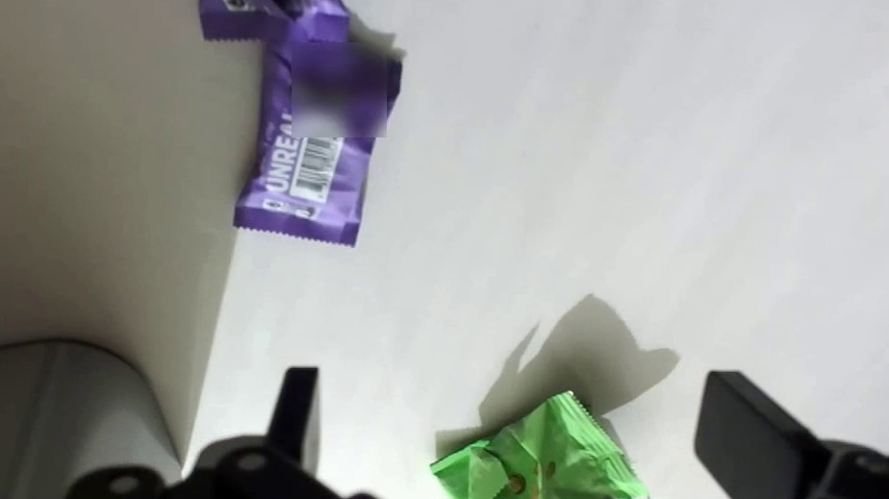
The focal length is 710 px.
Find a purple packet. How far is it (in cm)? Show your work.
Pixel: (303, 195)
Edge pixels: (301, 236), (337, 44)
Span in the image = sqrt((337 - 301)**2 + (236 - 44)**2) = 195 px
Physical span ~ 7.3 cm
Distance from the camera = focal length * physical span / span in the image = 710 * 7.3 / 195 = 26.6 cm
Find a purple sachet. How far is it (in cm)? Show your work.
Pixel: (260, 6)
Edge pixels: (199, 6), (344, 6)
Span in the image = 344 - 199 = 145 px
Physical span ~ 4.5 cm
Distance from the camera = focal length * physical span / span in the image = 710 * 4.5 / 145 = 22.0 cm
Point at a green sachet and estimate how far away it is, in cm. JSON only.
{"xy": [538, 479], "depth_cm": 33.5}
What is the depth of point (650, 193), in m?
0.296
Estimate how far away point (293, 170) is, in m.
0.252
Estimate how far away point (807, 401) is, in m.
0.395
